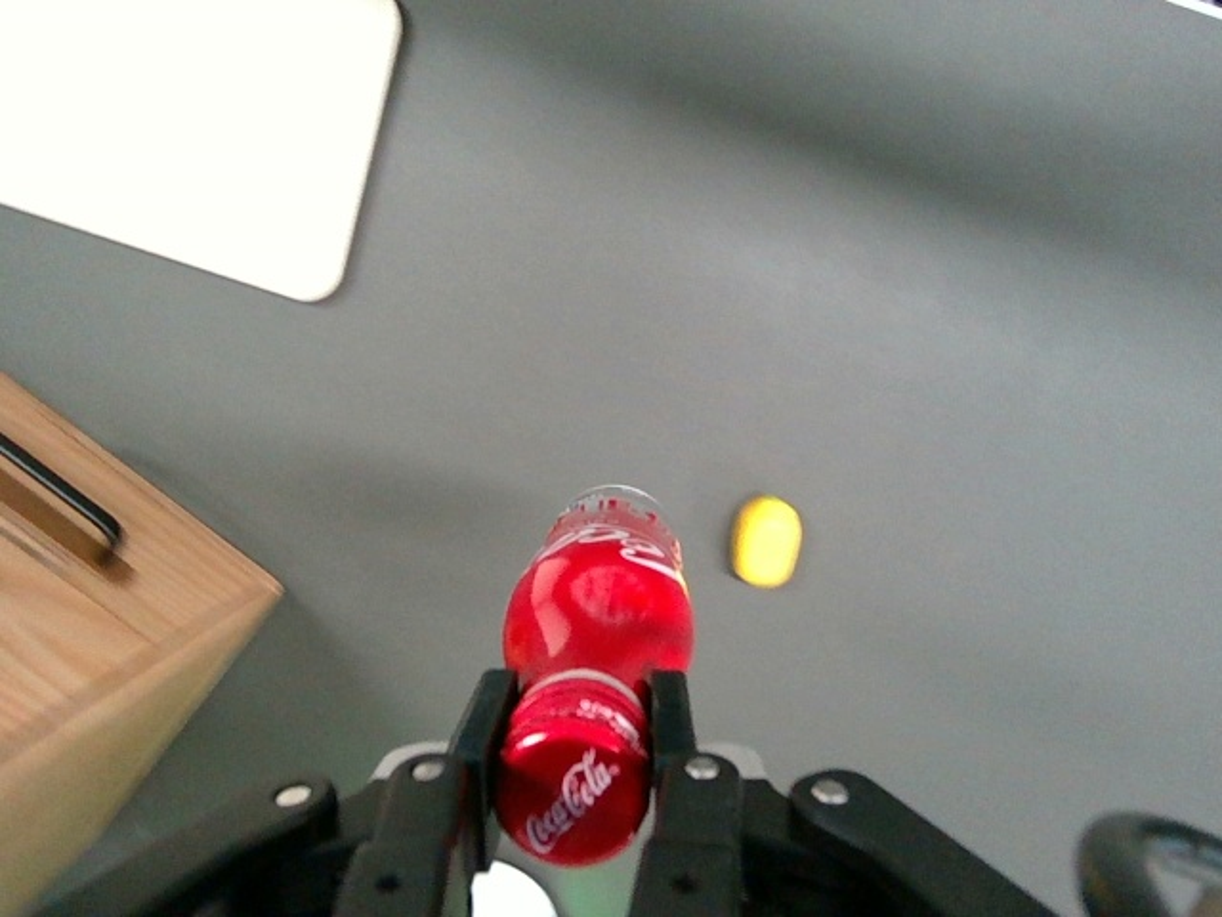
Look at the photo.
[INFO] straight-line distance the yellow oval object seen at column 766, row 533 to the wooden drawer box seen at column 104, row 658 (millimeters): 503
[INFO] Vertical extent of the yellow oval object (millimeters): 40
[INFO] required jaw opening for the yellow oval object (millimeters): 59
